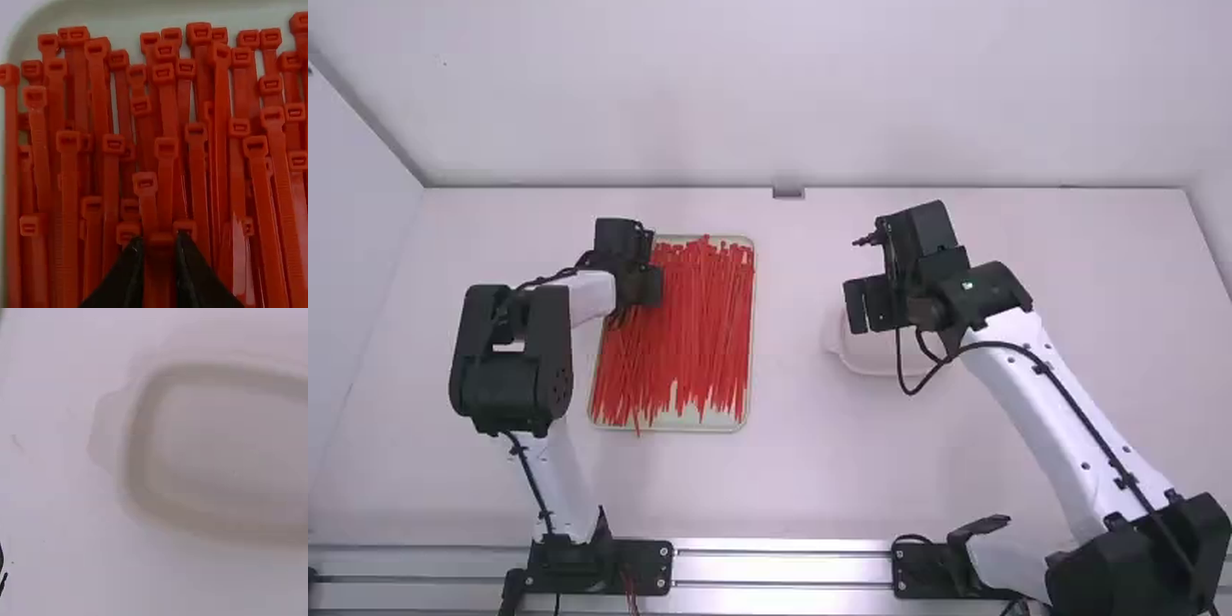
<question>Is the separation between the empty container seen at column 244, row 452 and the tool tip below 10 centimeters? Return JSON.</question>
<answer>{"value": false}</answer>
